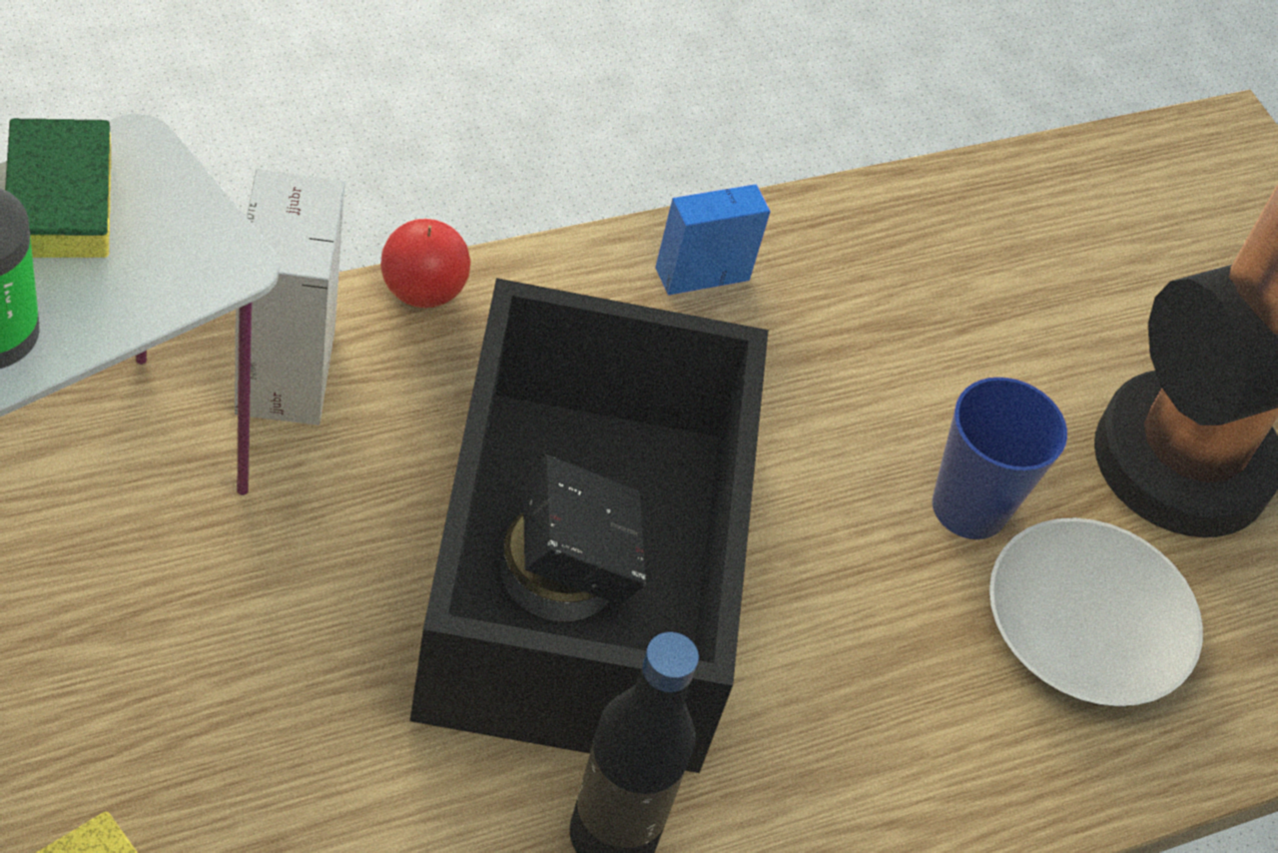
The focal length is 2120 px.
Question: Find the distance between the sponge located at (62,184) and the bowl located at (1096,611).
A. 3 feet B. 10 feet C. 5 feet
Answer: A

Question: Would the bowl located at (1096,611) be farther from the viewpoint than the sponge located at (62,184)?
A. Yes B. No
Answer: A

Question: I'd like the distance from the camera to the spot at (430,556).
A. 7 feet B. 5 feet C. 17 feet D. 11 feet
Answer: B

Question: Which one is more in the foreground, the spot at (466,34) or the cup located at (1004,436)?
A. the cup located at (1004,436) B. the spot at (466,34)
Answer: A

Question: Estimate the camera's range to the box located at (297,296).
A. 5 feet B. 3 feet
Answer: A

Question: The spot at (966,498) — depth? Round it.
Answer: 5 feet.

Question: Report the depth value at the spot at (609,409).
A. 3 feet B. 5 feet
Answer: B

